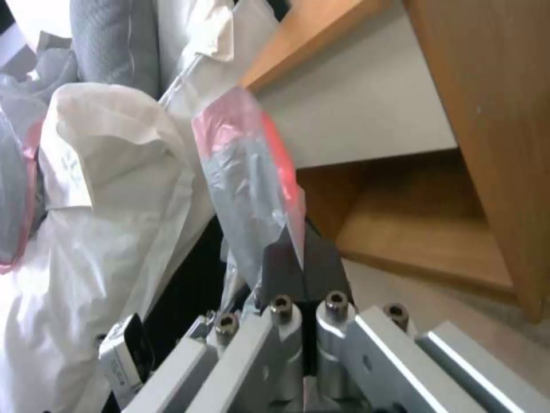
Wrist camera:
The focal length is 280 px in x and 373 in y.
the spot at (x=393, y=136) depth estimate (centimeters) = 35.8
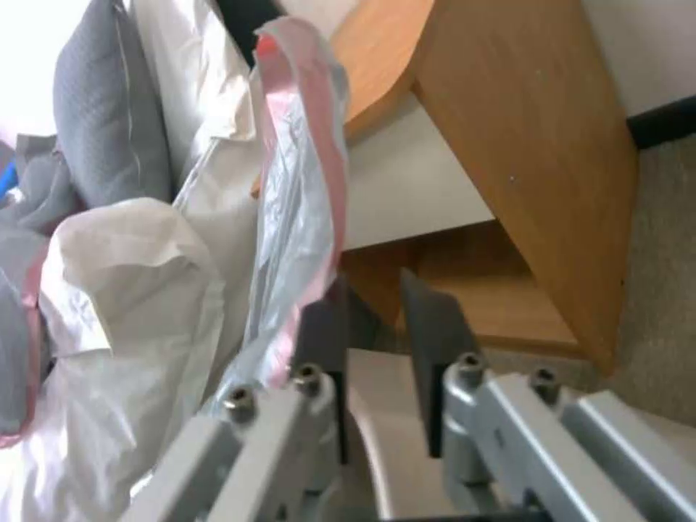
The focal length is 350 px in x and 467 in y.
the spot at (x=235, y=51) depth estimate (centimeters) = 71.6
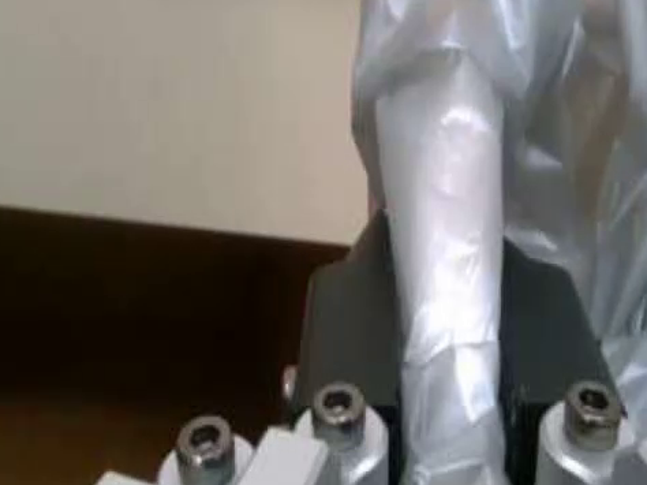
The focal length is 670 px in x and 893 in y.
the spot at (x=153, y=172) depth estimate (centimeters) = 31.4
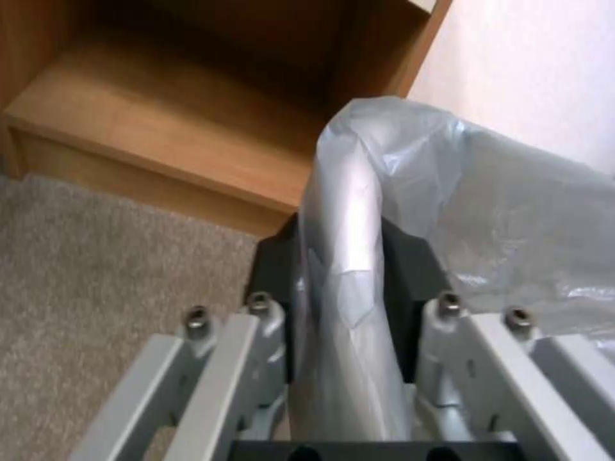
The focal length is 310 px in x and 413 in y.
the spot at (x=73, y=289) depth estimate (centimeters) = 32.2
